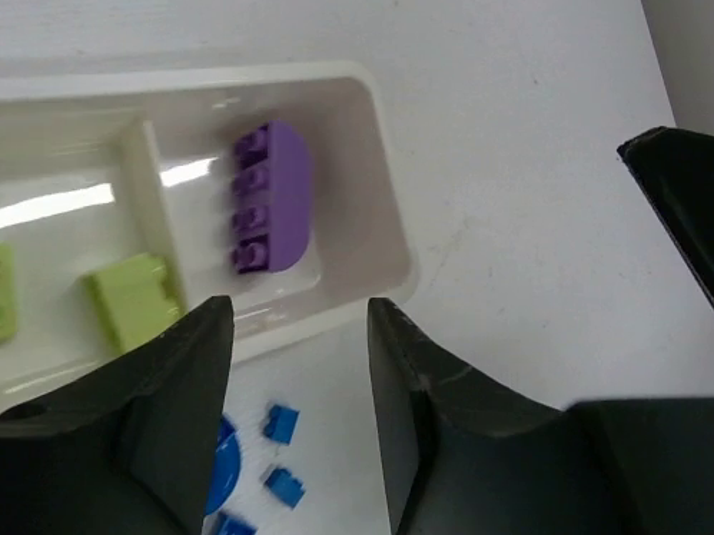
Ranking pixel (191, 528) and the rounded purple block at (271, 198) by distance from the camera, which comes out farther?
(A) pixel (191, 528)
(B) the rounded purple block at (271, 198)
B
I want to know how far pixel (425, 170) is from the camera.
(A) 62.6 cm
(B) 32.3 cm
(C) 16.6 cm
B
Which is farther away in this picture, pixel (690, 371) or pixel (457, 421)?
(A) pixel (690, 371)
(B) pixel (457, 421)
A
Depth of pixel (291, 519) from the viewer?
(A) 6.3 cm
(B) 12.7 cm
(C) 25.8 cm
(D) 52.5 cm
C
Depth to pixel (112, 146), please.
(A) 32.4 cm
(B) 21.2 cm
B
Pixel (457, 421) from the rounded purple block at (271, 198), distance?
(A) 4.2 cm
(B) 16.9 cm
(C) 34.0 cm
(D) 8.4 cm
B
How far into the scene is pixel (342, 50), counting from the camera?
(A) 46.1 cm
(B) 29.5 cm
B
How much is the distance from pixel (291, 519) to pixel (425, 170)?
(A) 19.6 cm
(B) 39.4 cm
(C) 27.8 cm
(D) 55.9 cm
A
